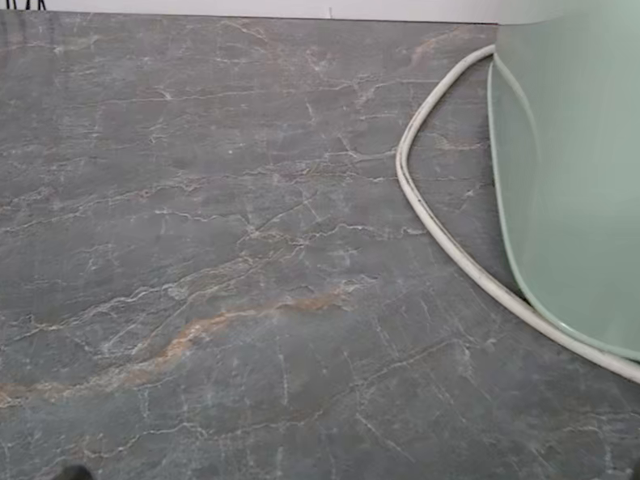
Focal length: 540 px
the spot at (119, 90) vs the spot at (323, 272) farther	spot at (119, 90)
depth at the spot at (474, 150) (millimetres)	325
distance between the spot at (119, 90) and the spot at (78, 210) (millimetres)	114
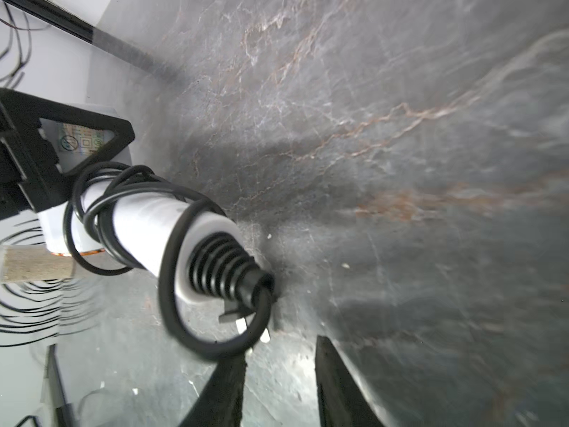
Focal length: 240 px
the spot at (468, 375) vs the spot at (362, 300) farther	spot at (362, 300)
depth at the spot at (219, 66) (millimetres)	180
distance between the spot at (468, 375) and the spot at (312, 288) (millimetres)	60
